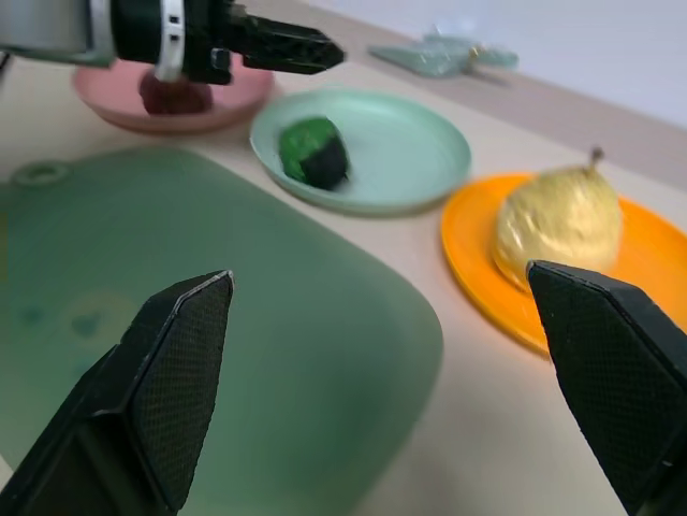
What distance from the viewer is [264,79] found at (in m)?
0.450

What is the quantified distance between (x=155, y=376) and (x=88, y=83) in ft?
1.500

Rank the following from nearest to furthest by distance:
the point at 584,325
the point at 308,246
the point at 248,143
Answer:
the point at 584,325
the point at 308,246
the point at 248,143

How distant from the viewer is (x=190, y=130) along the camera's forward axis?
1.241 ft

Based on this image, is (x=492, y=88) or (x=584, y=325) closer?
(x=584, y=325)

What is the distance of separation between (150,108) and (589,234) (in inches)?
13.95

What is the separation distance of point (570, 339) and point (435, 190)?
0.265 m

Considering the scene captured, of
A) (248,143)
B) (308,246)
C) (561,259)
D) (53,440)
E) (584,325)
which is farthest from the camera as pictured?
(248,143)

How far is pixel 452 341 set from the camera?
24.3 centimetres

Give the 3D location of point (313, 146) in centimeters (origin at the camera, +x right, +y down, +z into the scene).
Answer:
(-1.7, -8.1, 31.1)

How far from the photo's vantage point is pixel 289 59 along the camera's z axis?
295mm

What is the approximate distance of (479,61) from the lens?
57.7 centimetres

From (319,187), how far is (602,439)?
10.92 inches

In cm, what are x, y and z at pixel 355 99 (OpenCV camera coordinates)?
(1.9, -16.3, 44.0)

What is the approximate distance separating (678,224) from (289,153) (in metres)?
0.336

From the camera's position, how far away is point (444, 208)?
0.319 meters

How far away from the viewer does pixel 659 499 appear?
61mm

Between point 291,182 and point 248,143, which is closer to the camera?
point 291,182

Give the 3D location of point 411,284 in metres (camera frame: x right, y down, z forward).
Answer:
(0.047, 0.018, 0.273)

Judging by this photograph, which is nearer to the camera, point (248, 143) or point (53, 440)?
point (53, 440)

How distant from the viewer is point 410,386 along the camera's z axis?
21.7cm

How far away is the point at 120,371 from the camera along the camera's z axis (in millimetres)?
61

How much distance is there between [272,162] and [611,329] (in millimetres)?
317
